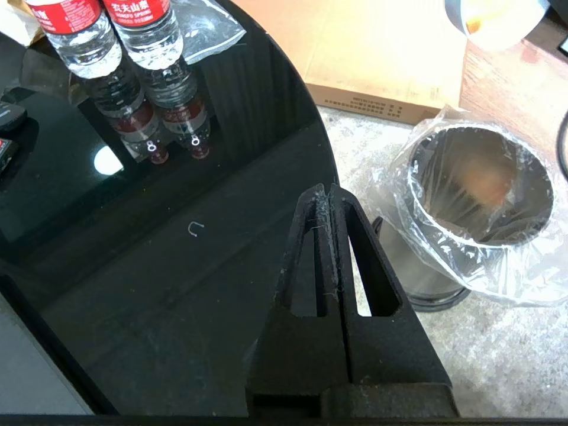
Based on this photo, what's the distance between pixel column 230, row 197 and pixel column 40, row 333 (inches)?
About 7.9 inches, straight-line.
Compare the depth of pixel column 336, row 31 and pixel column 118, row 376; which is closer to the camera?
Pixel column 118, row 376 is closer.
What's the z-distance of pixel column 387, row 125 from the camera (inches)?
Pixel column 387, row 125 sits about 39.0 inches away.
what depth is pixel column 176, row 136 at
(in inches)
Roughly 16.5 inches from the viewpoint.
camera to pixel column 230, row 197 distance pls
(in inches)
About 15.0 inches.
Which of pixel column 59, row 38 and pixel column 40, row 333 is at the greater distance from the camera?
Pixel column 59, row 38 lies farther out.
